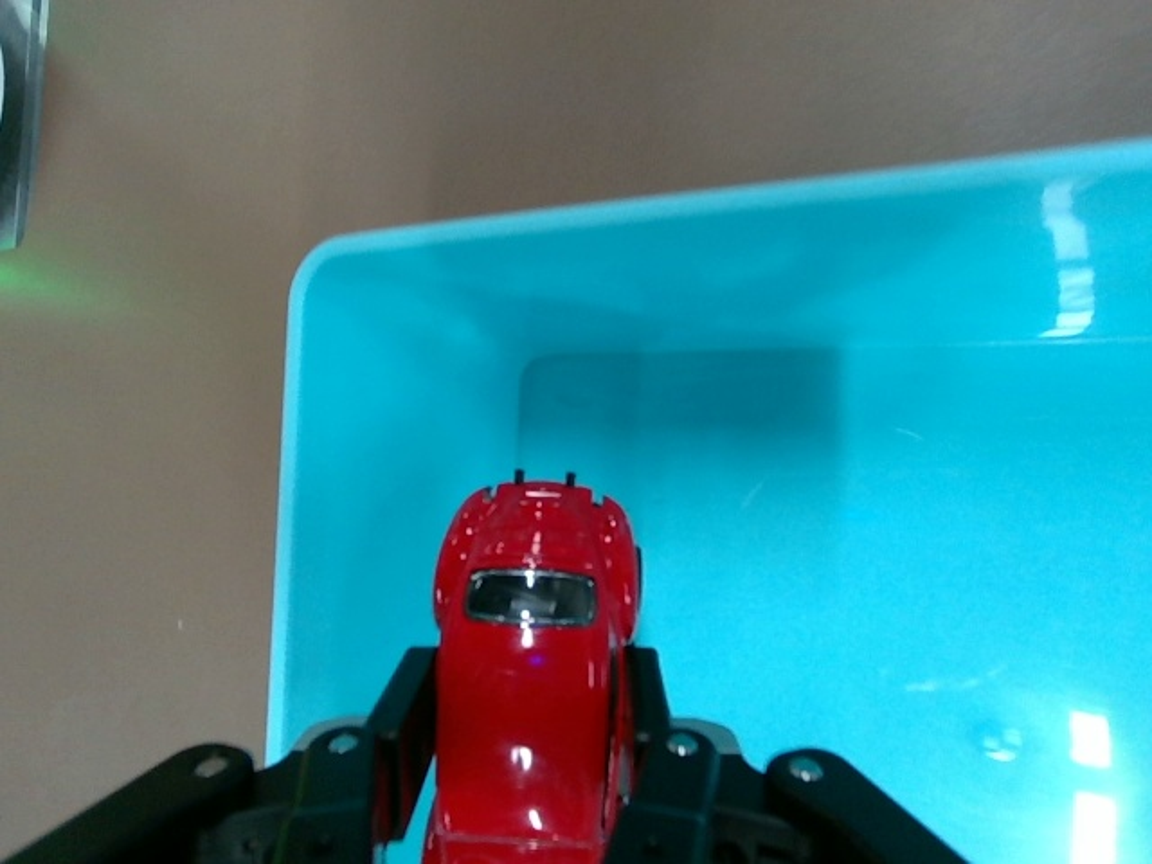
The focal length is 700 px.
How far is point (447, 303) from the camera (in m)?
0.20
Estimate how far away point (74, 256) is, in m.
0.38
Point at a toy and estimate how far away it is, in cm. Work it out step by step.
Location: (533, 686)
Edge pixels: (436, 667), (626, 675)
Span in pixels = √((626 − 436)² + (675 − 667)²) = 190 px
Actual span ≈ 4.0 cm
Depth = focal length × actual span / span in pixels = 700 × 4.0 / 190 = 14.7 cm
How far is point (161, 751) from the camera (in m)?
0.33
